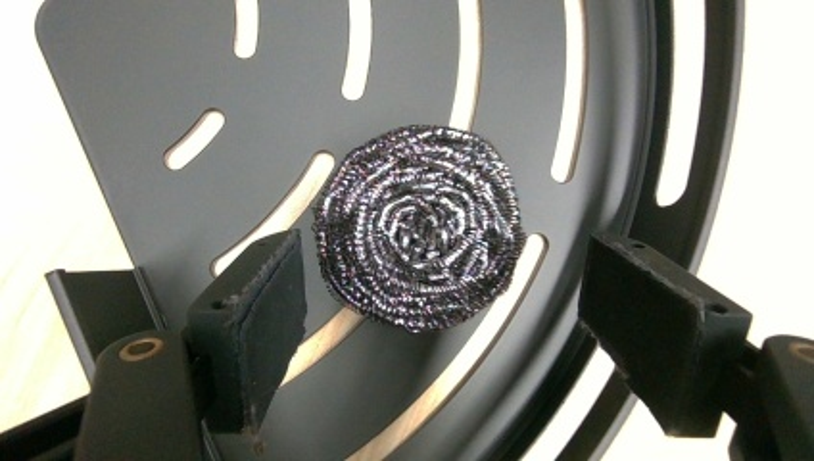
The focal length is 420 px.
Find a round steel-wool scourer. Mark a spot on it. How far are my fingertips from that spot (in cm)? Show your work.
Where the fingertips would meet: pixel (442, 258), depth ≈ 11.4 cm
Round steel-wool scourer: pixel (419, 227), depth ≈ 10.6 cm
Forward = object depth − fingertip depth = 10.6 − 11.4 = -0.8 cm
Right of the fingertips ≈ -0.6 cm
Down from the fingertips ≈ -0.8 cm
Total distance = √(forward² + right² + down²) = √((-0.8)² + (-0.6)² + (-0.8)²) = 1.3 cm
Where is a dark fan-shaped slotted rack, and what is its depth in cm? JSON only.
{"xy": [125, 87], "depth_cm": 14.3}
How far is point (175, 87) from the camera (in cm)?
14.4
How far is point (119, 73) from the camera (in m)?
0.143
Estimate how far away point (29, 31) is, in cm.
14.2
